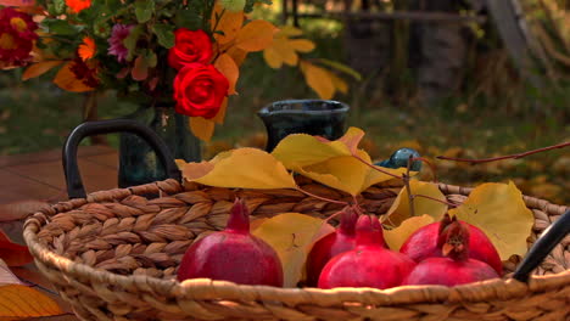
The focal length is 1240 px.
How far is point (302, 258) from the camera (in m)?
1.028
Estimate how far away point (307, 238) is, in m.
1.042
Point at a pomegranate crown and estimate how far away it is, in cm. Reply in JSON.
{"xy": [454, 241], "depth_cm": 91.8}
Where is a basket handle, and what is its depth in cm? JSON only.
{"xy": [110, 129], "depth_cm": 115.3}
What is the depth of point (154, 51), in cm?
136.4
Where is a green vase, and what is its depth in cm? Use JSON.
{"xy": [144, 155], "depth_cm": 137.7}
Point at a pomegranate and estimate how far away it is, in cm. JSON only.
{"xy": [233, 254], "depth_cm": 93.8}
